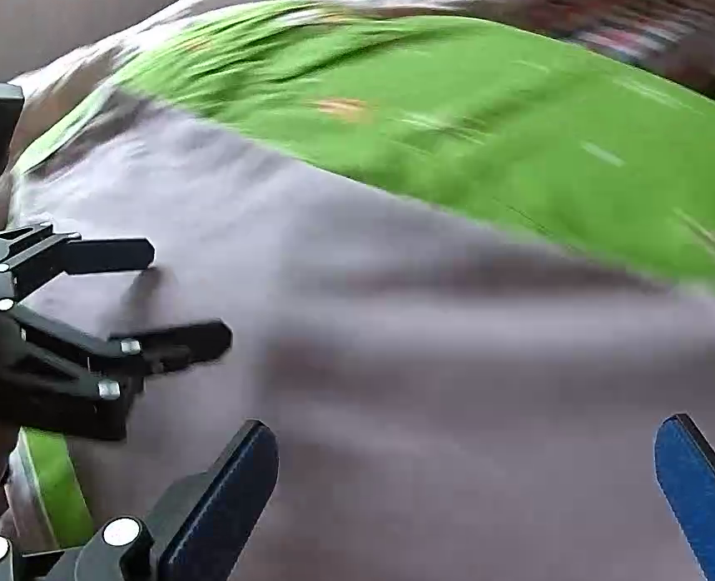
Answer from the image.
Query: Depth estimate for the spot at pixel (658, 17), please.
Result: It's 90.7 cm away.
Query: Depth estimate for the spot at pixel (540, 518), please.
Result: It's 16.7 cm away.
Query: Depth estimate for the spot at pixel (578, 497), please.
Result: It's 16.8 cm away.
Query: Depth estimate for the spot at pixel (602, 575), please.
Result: It's 14.6 cm away.
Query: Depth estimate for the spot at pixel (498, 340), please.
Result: It's 22.3 cm away.
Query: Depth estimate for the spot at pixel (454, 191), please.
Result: It's 29.8 cm away.
